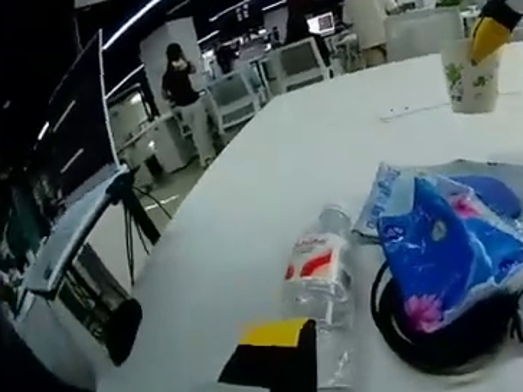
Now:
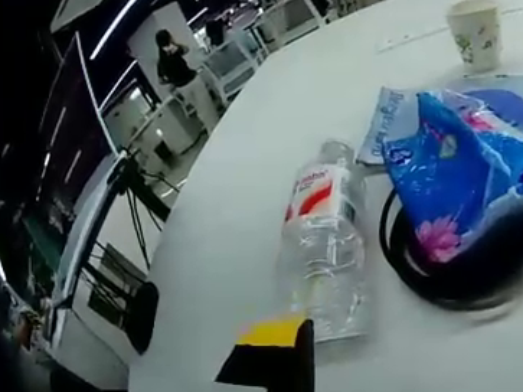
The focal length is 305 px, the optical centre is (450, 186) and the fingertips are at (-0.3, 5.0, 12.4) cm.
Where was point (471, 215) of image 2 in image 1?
[454, 296]
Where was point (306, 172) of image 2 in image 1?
[307, 236]
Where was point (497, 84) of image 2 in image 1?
[487, 171]
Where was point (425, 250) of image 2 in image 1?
[412, 320]
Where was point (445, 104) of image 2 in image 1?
[439, 191]
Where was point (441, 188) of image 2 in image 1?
[429, 267]
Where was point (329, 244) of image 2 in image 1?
[324, 305]
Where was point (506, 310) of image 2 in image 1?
[480, 376]
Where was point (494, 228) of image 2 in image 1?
[474, 309]
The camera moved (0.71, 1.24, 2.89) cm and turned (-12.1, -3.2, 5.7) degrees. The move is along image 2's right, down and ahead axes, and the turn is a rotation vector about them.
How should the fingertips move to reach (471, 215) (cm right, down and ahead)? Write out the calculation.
Match in image 1: (454, 296)
Lens distortion: too large to triangulate
Depth by eye ≈ 16.8 cm
Right of the camera = (x - centre x) * depth / focal length = (471 - 450) * 16.8 / 305 = 1.2 cm
Down from the camera = (y - centre y) * depth / focal length = (215 - 186) * 16.8 / 305 = 1.6 cm
From the fingertips = (right, down, depth) - fingertips = (1.2, 1.6, 16.8) - (-0.3, 5.0, 12.4) = (1.5, -3.4, 4.4) cm
Would the fingertips close on that exact spot? no
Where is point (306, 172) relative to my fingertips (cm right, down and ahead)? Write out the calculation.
Match in image 1: (307, 236)
Lens distortion: large, but it mostly cancels out here
Corrected for the turn = (307, 236) rotated by (12.1, 3.2, -5.7) degrees = (332, 183)
Shift in x = 332 - 306 = 26 px
Pixels from centre = 332 - 450 = -118 px
Depth = (focal length * move right - pixels from centre * move ahead) / shift = (305 * 0.71 - (-118) * 2.89) / 26 = (216.55 - (-341.02)) / 26 = 557.57 / 26 = 21.4 cm
Right of the camera ≈ -11.0 cm
Down from the camera ≈ -1.1 cm
From the fingertips = (right, down, depth) - fingertips = (-11.0, -1.1, 21.4) - (-0.3, 5.0, 12.4) = (-10.7, -6.1, 9.0) cm
Would the fingertips close on that exact spot? no
